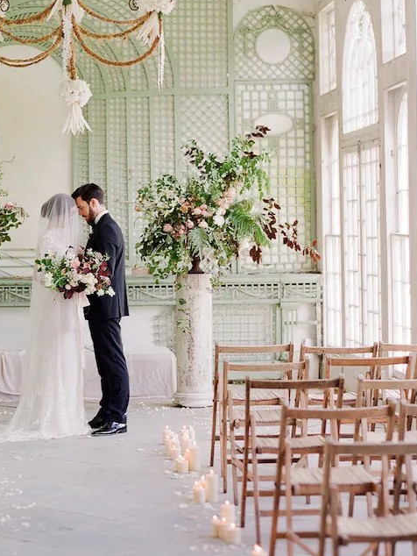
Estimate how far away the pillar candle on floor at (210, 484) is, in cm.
562.9
